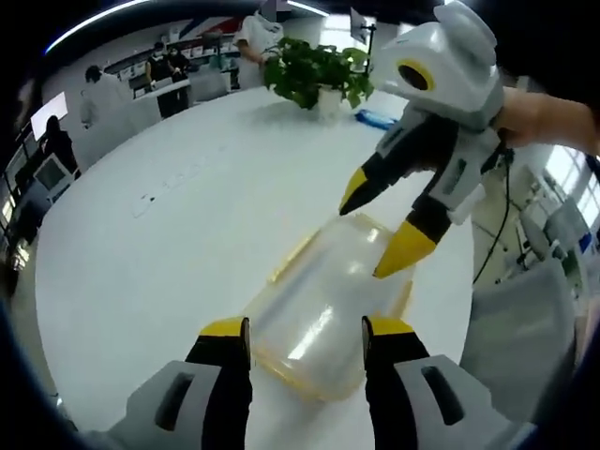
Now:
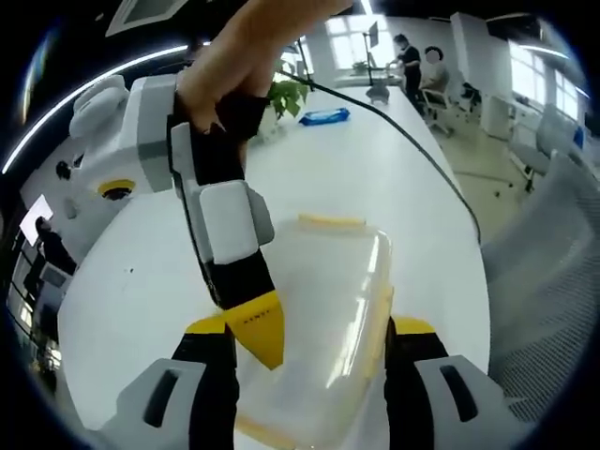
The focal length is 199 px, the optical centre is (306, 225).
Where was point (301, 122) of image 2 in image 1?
[356, 116]
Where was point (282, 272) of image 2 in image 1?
[328, 253]
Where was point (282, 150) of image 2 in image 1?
[336, 136]
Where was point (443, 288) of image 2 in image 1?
[440, 309]
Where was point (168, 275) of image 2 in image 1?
[200, 216]
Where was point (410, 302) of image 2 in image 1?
[417, 310]
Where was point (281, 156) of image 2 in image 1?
[334, 142]
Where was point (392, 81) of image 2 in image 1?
hidden
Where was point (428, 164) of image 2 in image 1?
hidden
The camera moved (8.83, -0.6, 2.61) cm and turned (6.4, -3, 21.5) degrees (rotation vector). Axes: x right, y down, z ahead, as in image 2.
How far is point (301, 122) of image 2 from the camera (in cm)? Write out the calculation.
Match in image 1: (356, 116)
Lens distortion: too large to triangulate
Depth ≈ 66.6 cm
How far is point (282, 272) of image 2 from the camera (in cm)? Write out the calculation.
Match in image 1: (328, 253)
Lens distortion: small
Corrected for the turn = (328, 253) rotated by (-6.4, 3, -21.5) degrees = (352, 264)
Disparity in x = 352 - 282 = 70 px
Pixels from centre = 352 - 306 = 46 px
Depth = (focal length * move right - pixels from centre * move ahead) / disparity = (199 * 8.83 - 46 * 2.61) / 70 = (1757.17 - 120.06) / 70 = 1637.11 / 70 = 23.4 cm
